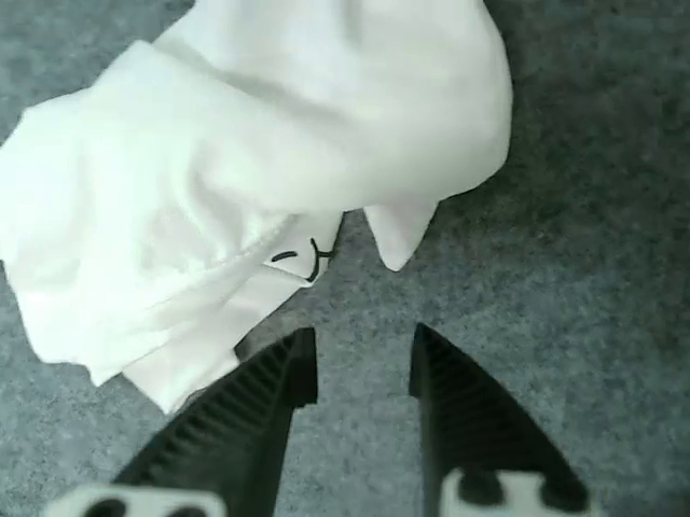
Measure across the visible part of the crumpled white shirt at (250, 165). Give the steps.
Real size ≈ 10.3 cm
Edges: (166, 29), (320, 276)
Apparent size = √((320 − 166)² + (276 − 29)²) = 291 px
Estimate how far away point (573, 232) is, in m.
0.183
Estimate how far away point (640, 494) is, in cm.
19.0
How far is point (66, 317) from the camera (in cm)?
20.2
